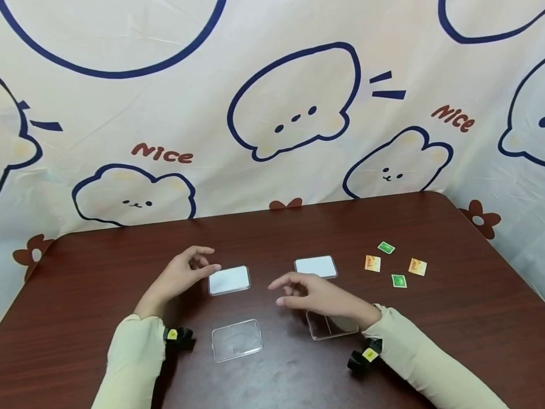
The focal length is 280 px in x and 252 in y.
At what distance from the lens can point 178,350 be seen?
1.502ft

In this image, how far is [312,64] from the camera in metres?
0.46

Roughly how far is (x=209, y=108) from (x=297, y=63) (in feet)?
0.54

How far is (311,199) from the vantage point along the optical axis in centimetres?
70.2

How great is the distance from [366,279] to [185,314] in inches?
13.83

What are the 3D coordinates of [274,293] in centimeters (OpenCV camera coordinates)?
(0.5, 19.3, 53.8)

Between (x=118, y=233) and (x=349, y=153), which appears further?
(x=118, y=233)

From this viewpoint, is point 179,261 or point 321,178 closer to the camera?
point 179,261

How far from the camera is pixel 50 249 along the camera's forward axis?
2.129 ft

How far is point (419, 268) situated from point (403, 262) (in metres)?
0.03

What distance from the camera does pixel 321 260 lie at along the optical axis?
22.67 inches

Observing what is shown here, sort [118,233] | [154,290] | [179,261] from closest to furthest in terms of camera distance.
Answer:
[154,290] → [179,261] → [118,233]

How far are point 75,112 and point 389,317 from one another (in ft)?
1.89

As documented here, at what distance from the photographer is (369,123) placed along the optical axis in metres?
0.57

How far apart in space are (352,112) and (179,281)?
484 mm

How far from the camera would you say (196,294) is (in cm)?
53.6

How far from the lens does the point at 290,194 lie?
692mm

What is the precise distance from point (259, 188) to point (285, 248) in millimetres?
173

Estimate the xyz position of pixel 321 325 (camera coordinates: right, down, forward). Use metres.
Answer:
(0.087, 0.236, 0.482)

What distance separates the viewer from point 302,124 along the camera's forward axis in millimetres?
565

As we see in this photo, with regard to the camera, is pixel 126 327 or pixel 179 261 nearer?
pixel 126 327

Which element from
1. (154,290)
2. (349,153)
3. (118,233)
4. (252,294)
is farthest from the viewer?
(118,233)

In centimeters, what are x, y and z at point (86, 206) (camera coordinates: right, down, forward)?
(-39.6, 0.5, 60.8)
